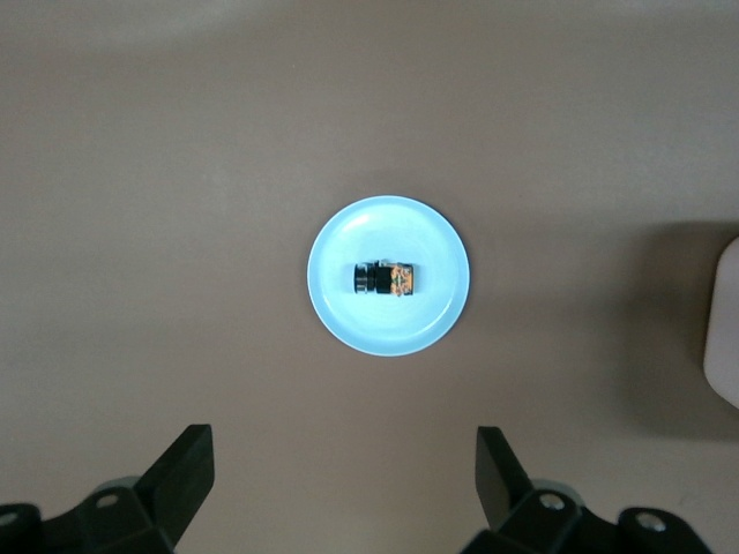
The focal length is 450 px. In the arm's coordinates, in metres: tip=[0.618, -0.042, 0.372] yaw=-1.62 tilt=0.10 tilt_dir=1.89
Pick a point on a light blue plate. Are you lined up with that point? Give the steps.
Light blue plate: pixel (378, 227)
Where the gripper would land: (392, 295)
Error right in the image ≈ -0.016 m
Error up in the image ≈ 0.079 m
Image right, in the arm's axes = (cos(yaw), sin(yaw)) = (cos(-1.62), sin(-1.62)) = (-0.049, -0.999)
Image up, in the arm's axes = (-sin(yaw), cos(yaw)) = (0.999, -0.049)
Move = error right × image right + error up × image up = -0.016 × (-0.049, -0.999) + 0.079 × (0.999, -0.049) = (0.080, 0.012) m
Target = tip + move = (0.618, -0.042) + (0.080, 0.012) = (0.698, -0.030) m
Length of the move = √(0.080² + 0.012²) = 0.081 m
Lined up (within 0.02 m)? 0.081 ≥ 0.02, so no
